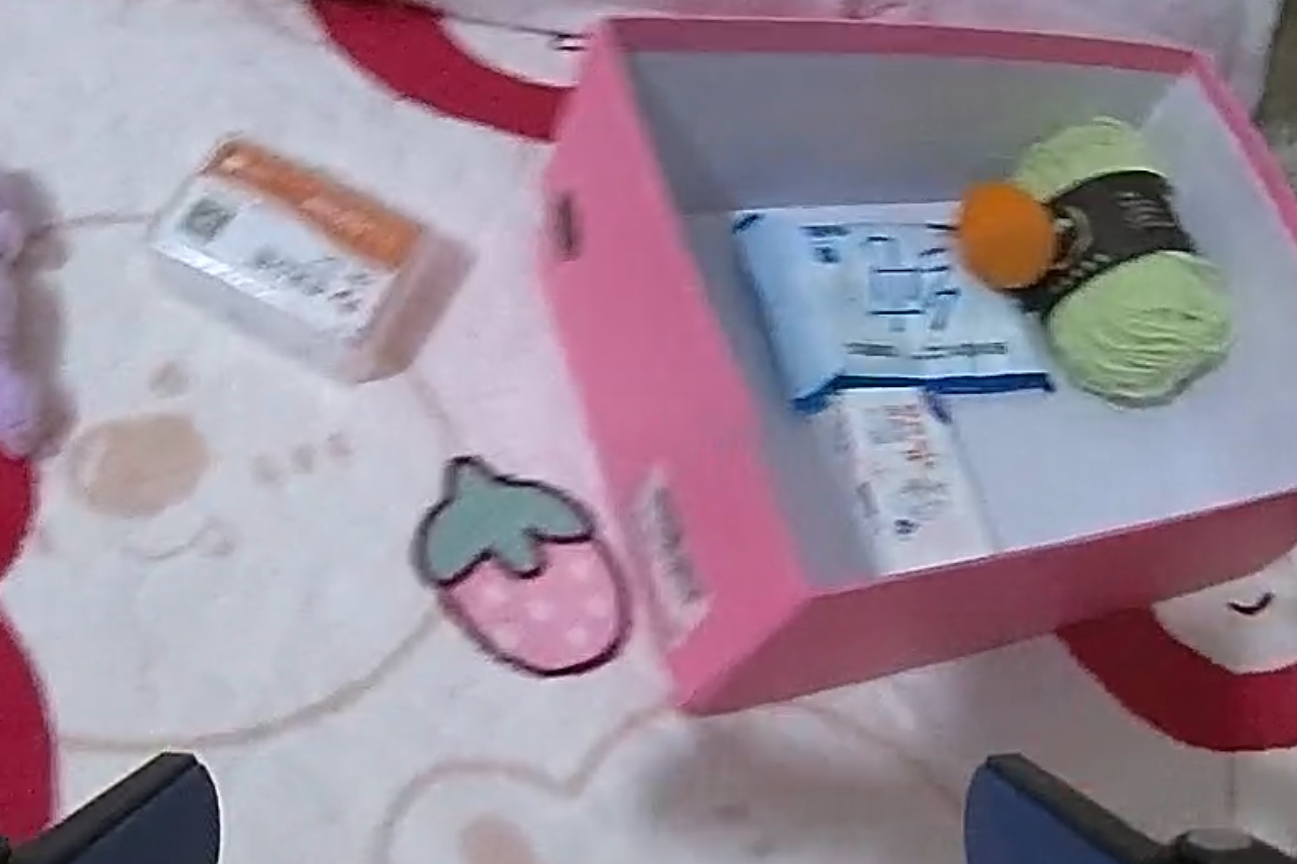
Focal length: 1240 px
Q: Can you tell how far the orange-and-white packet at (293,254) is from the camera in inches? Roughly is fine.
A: 16 in.
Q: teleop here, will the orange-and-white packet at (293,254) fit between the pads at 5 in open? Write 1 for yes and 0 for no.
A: 1
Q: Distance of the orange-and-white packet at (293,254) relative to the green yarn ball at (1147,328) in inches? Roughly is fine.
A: 13 in.
